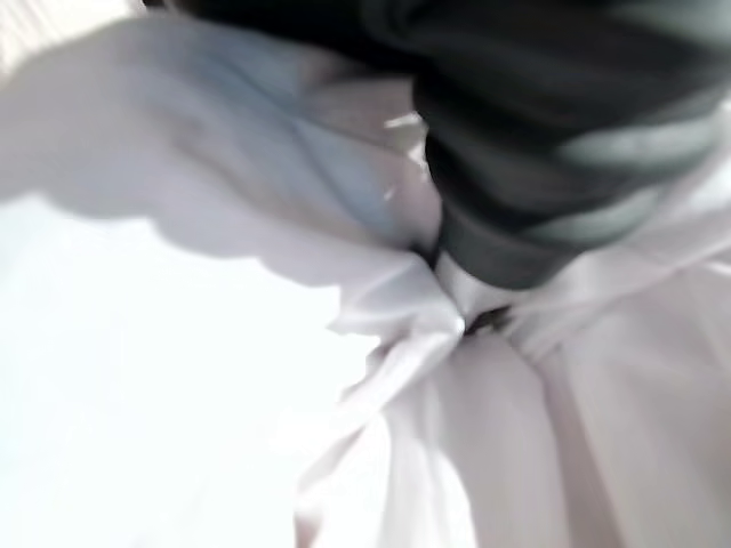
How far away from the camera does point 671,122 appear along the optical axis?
2.68 inches

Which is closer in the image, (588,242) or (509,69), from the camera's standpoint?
(509,69)

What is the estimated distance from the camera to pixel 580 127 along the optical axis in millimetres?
69

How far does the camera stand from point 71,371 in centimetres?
9.4

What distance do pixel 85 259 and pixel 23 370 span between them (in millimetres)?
33

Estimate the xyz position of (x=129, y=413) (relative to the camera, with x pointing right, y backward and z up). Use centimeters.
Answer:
(-6.4, -9.4, -3.2)

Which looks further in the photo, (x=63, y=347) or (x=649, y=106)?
(x=63, y=347)

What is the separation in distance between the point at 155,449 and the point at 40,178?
87mm

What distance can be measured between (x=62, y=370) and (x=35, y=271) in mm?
31

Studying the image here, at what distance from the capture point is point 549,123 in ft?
0.233

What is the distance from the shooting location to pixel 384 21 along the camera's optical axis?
0.225ft

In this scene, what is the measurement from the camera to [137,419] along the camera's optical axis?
0.309 feet

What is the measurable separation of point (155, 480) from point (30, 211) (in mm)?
84

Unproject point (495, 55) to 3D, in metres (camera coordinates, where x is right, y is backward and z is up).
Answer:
(0.021, -0.062, 0.042)

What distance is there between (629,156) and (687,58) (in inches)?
0.80

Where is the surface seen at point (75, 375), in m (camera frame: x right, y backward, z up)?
(-0.078, -0.094, -0.021)

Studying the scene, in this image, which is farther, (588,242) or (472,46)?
(588,242)

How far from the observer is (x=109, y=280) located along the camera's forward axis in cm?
10.3

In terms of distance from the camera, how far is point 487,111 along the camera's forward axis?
75 millimetres

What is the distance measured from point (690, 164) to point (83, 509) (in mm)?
157

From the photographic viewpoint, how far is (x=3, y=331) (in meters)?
0.092
